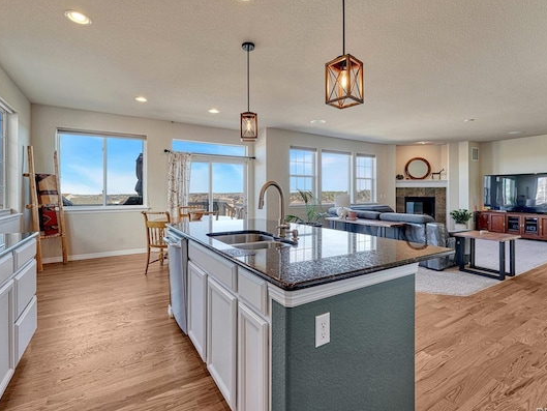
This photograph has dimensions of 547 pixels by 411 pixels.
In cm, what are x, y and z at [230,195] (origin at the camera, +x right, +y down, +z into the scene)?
(-99, -24, 671)

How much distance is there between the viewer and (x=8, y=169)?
4.17 metres

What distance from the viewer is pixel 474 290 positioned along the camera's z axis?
3.57 m

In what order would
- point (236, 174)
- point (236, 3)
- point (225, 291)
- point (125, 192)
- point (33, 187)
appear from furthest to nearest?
point (236, 174), point (125, 192), point (33, 187), point (236, 3), point (225, 291)

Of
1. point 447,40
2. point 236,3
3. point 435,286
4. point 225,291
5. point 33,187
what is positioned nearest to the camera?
point 225,291

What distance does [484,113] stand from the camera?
17.3ft

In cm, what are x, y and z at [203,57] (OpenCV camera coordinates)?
(-75, -157, 310)

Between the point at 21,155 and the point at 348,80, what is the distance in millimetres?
4957

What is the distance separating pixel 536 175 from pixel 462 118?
323cm

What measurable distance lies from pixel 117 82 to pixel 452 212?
8.24 metres

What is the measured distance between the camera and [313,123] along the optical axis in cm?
618

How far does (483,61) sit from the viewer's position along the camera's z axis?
3.21 metres

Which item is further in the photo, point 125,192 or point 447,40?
point 125,192

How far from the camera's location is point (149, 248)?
168 inches

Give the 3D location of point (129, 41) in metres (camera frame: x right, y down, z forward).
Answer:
(-1.37, -1.55, 2.77)

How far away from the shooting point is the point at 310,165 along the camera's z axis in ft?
24.5

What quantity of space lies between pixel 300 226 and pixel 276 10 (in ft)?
5.79

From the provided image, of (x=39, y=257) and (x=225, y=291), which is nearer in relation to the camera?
(x=225, y=291)

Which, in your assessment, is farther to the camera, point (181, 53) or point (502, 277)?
point (502, 277)

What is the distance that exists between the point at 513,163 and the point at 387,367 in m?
8.93

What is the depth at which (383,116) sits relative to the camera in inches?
218

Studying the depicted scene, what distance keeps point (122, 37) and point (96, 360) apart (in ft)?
8.94

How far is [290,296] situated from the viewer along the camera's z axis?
1095 millimetres
